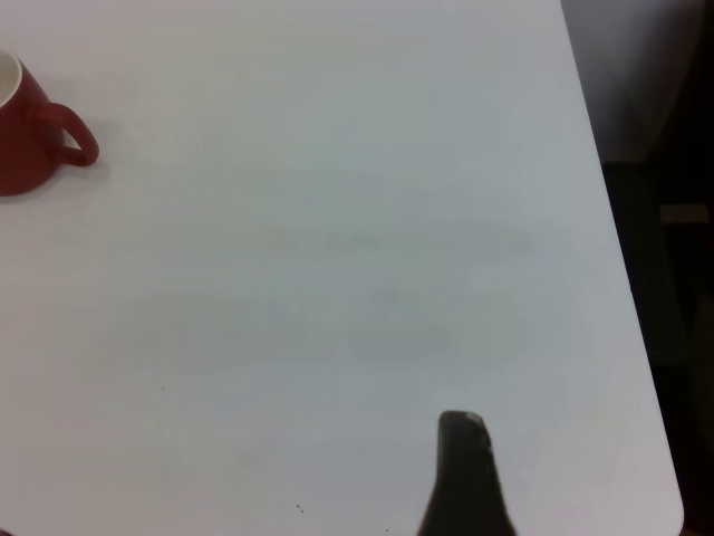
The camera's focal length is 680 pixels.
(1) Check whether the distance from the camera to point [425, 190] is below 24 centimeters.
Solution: No.
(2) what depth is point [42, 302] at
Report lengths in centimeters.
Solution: 50.2 centimeters.
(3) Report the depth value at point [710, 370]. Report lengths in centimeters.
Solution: 77.5 centimeters.
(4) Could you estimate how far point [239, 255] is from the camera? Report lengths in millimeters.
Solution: 524 millimeters.
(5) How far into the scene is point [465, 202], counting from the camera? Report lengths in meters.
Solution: 0.554 meters.
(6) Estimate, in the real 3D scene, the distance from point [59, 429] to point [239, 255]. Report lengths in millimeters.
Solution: 174 millimeters.
